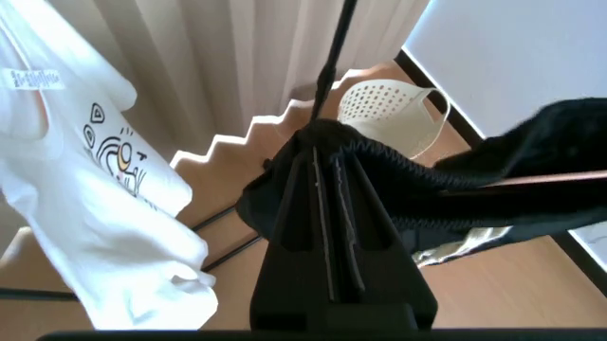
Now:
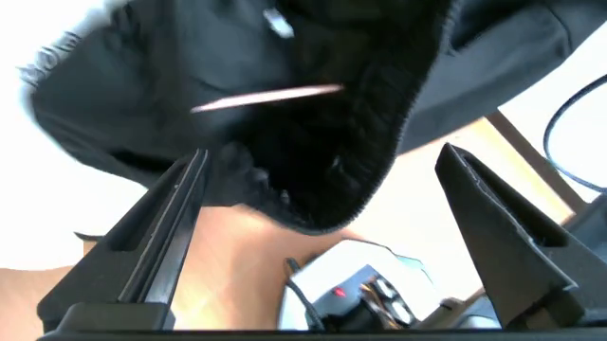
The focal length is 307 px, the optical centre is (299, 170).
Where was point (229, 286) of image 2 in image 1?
out of view
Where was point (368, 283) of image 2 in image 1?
out of view
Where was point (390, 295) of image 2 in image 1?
out of view
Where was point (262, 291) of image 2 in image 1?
out of view
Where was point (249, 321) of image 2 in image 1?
out of view
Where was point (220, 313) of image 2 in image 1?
out of view
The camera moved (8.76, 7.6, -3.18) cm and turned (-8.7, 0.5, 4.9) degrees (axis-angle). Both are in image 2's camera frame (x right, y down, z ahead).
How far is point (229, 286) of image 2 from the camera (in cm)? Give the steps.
Match in image 1: out of view, so can't triangulate
Depth ≈ 118.8 cm
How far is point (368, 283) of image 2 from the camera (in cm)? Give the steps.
Match in image 1: out of view, so can't triangulate
Depth ≈ 102.9 cm
